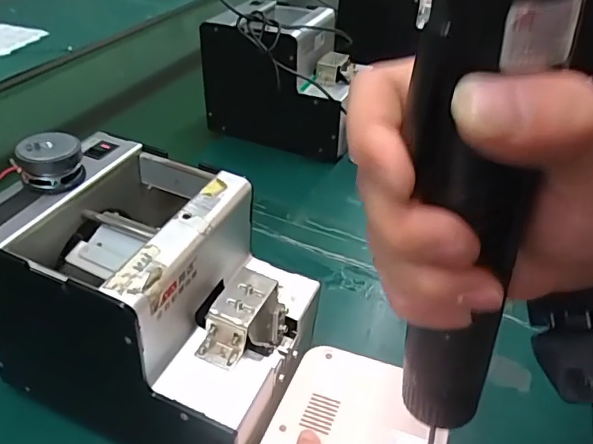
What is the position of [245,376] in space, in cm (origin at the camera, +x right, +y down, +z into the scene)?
(-2.9, 8.8, 29.7)

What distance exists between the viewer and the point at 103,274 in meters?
0.29

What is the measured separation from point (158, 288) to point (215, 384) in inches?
2.74

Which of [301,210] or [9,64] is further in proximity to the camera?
[9,64]

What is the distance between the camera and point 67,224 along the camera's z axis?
1.037 ft

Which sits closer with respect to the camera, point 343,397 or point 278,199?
point 343,397

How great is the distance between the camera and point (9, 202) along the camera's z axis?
0.960ft

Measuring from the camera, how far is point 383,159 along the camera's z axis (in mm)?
160

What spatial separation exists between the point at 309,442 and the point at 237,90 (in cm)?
44.2

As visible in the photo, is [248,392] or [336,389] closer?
[248,392]

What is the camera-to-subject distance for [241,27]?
1.891 feet

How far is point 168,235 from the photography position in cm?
28.2

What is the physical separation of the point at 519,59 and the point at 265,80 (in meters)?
0.48

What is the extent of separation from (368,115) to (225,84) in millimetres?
488

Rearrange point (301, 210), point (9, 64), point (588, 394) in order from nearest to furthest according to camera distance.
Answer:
point (588, 394) < point (301, 210) < point (9, 64)

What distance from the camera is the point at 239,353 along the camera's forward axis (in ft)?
1.00

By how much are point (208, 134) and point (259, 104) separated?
0.09m

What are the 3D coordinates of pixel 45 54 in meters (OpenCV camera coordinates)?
(-0.448, -0.300, 0.915)

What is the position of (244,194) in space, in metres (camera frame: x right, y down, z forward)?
(-0.033, -0.018, 0.331)

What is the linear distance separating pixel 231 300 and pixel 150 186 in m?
0.11

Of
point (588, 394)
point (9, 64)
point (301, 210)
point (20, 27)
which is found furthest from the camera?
point (20, 27)

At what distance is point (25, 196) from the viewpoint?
0.30m

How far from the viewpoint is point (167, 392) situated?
28.2 cm
